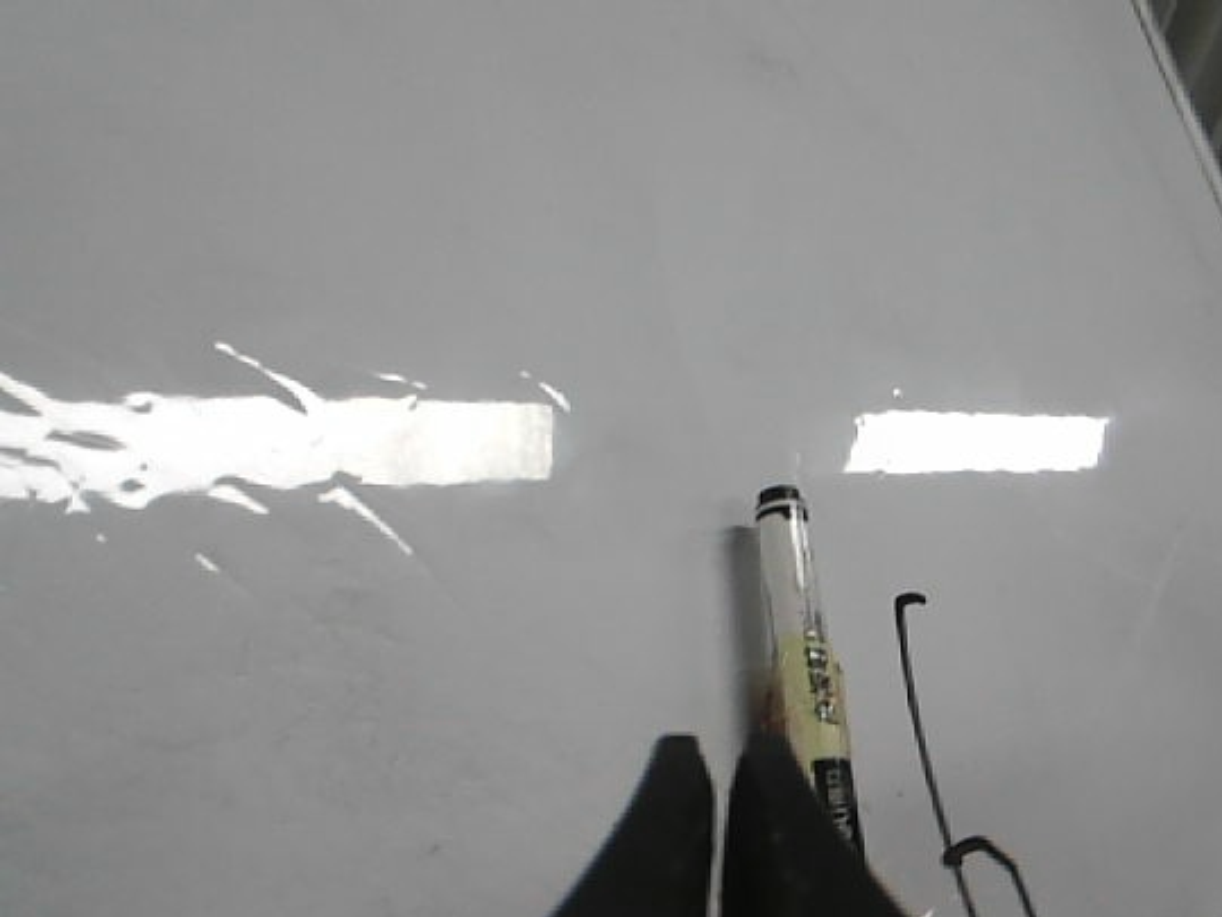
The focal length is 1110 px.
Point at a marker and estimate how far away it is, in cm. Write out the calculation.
Location: (797, 632)
Edge pixels: (773, 677), (841, 669)
Span in the image = sqrt((841 - 773)**2 + (677 - 669)**2) = 68 px
Actual span ~ 1.9 cm
Distance from the camera = focal length * actual span / span in the image = 1110 * 1.9 / 68 = 31.0 cm
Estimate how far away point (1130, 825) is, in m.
0.369
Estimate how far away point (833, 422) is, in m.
0.365
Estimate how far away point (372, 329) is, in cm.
27.9
